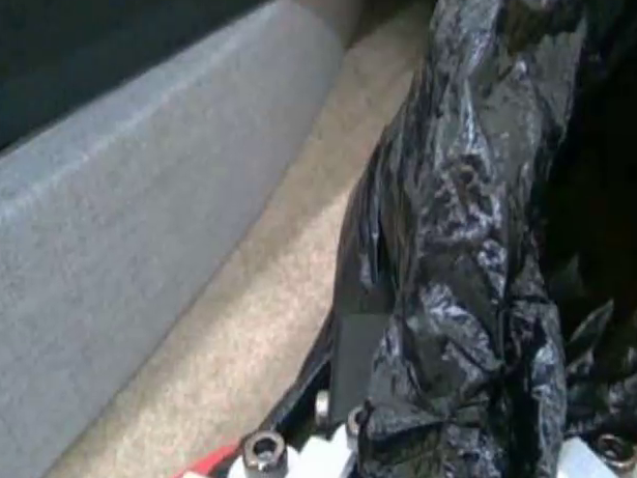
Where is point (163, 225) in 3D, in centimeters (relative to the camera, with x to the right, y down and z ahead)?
(-13.6, -0.8, 46.1)

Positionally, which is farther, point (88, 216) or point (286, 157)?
point (286, 157)

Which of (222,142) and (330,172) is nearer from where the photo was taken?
(222,142)

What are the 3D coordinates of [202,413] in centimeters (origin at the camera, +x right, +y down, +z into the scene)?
(-10.2, 11.6, 44.9)

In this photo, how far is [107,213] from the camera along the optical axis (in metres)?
0.404

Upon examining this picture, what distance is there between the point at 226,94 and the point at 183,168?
0.071 metres

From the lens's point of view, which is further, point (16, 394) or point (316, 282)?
point (316, 282)

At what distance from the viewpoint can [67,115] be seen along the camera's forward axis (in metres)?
0.384

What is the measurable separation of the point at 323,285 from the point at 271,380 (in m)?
0.110

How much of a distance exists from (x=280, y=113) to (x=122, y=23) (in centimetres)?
23.4

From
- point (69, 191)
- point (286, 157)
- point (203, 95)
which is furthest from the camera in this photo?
point (286, 157)

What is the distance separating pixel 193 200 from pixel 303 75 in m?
0.234

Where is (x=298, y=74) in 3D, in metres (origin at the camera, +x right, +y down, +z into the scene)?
(-0.023, -0.150, 0.637)

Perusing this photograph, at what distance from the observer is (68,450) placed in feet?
1.403

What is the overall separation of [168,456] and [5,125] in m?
0.218

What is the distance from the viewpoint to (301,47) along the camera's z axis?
634mm

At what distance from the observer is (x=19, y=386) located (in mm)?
375

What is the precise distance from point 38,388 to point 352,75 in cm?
58.5

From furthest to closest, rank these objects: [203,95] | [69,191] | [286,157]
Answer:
1. [286,157]
2. [203,95]
3. [69,191]

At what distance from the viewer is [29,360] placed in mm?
377

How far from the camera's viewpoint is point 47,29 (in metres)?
0.349

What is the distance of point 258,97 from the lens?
55.2 centimetres

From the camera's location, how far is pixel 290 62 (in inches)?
23.80
